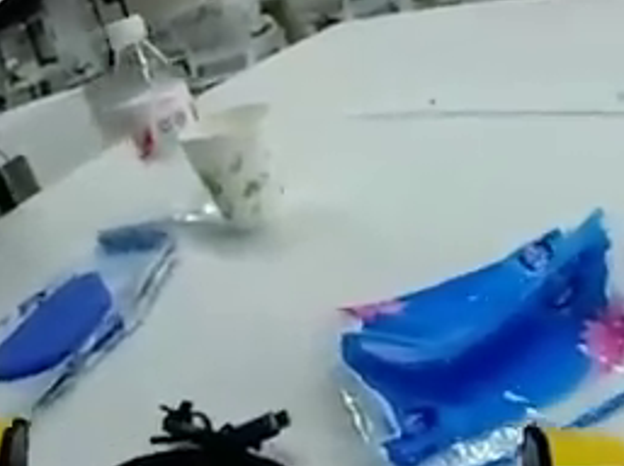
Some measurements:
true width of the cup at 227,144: 5.1 cm
